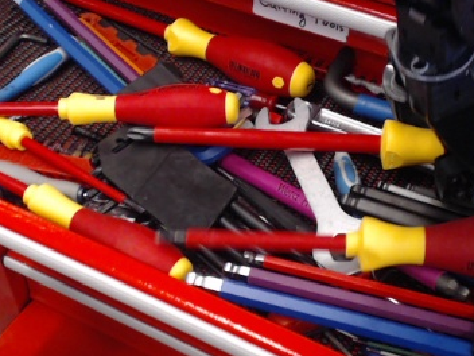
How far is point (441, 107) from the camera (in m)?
0.411
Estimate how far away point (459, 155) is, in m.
0.411
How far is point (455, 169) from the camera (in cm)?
42.4
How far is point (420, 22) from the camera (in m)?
0.360
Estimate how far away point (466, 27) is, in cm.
34.5
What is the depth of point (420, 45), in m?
0.376
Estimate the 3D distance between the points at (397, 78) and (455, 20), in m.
0.117
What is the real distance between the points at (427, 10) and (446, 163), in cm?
9.8
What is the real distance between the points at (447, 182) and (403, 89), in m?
0.062
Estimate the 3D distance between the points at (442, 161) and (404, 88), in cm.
5.2
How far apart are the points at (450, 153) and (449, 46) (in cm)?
8.4
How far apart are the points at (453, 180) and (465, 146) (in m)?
0.023
